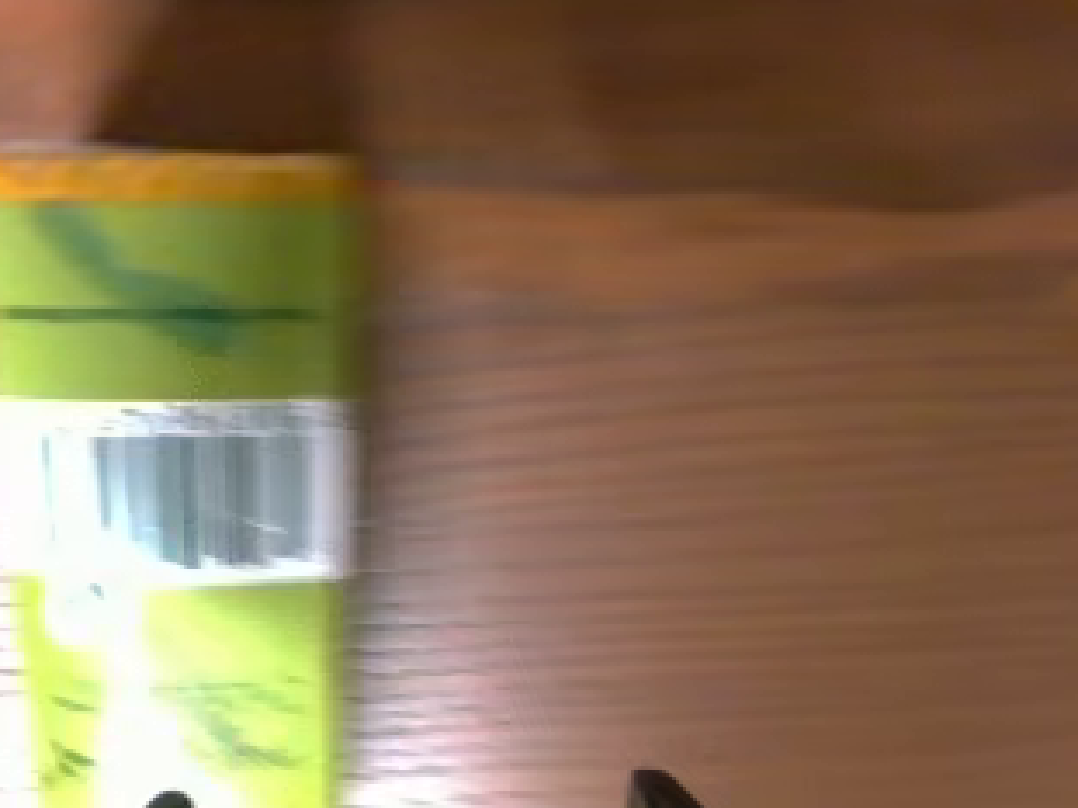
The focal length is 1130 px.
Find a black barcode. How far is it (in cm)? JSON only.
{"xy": [171, 490], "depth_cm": 11.9}
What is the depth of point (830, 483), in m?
0.18
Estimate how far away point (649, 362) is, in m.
0.17
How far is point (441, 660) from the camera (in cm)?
18.4
